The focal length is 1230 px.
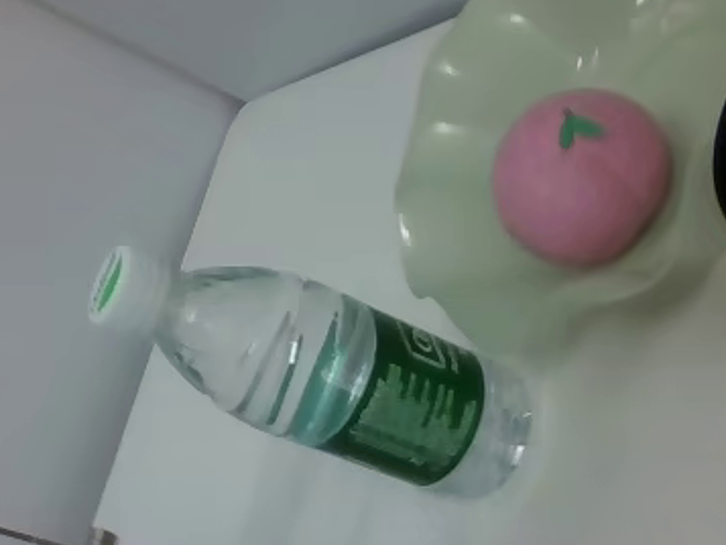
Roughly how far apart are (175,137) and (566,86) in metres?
0.424

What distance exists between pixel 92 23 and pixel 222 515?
0.364 metres

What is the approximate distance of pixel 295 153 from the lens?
0.791m

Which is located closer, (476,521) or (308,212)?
(476,521)

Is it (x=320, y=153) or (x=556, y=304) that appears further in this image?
(x=320, y=153)

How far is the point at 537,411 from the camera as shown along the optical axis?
1.608 ft

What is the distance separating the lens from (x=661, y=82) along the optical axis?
504mm

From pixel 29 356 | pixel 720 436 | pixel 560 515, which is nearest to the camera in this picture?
pixel 720 436

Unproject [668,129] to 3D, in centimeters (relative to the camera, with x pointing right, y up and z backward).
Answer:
(11.8, 5.5, -48.8)

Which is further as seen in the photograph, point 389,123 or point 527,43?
point 389,123

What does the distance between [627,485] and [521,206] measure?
0.109 meters

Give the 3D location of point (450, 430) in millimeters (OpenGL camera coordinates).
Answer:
(33, -60, -464)

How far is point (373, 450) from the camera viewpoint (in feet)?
1.508

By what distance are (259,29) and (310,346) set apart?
39.3cm

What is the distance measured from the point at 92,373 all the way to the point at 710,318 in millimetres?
553

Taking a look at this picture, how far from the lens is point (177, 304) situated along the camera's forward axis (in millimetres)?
429

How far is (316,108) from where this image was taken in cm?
79.3

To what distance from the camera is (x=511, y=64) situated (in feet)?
1.779

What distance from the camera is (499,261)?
1.630ft

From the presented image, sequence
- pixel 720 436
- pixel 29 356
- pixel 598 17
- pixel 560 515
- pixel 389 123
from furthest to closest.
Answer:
pixel 29 356, pixel 389 123, pixel 598 17, pixel 560 515, pixel 720 436

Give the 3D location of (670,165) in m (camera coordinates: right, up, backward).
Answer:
(0.113, 0.039, -0.463)

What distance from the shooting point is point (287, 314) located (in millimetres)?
440

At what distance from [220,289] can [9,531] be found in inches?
19.53
